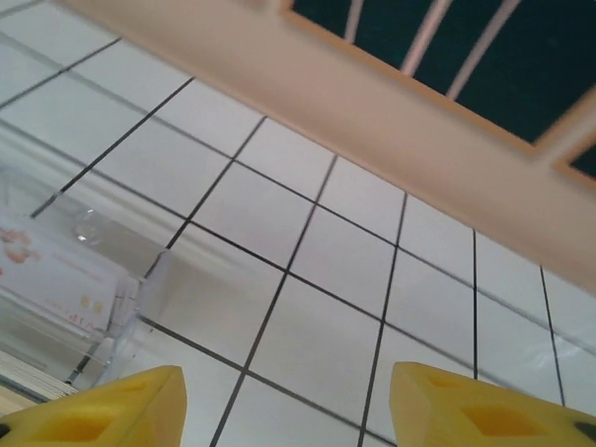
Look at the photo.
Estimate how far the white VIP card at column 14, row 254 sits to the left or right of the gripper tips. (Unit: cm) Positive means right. -13.8
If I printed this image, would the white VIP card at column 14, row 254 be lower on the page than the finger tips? no
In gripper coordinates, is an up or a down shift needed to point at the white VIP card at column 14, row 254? down
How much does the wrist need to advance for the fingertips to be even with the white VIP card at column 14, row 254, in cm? 10.5
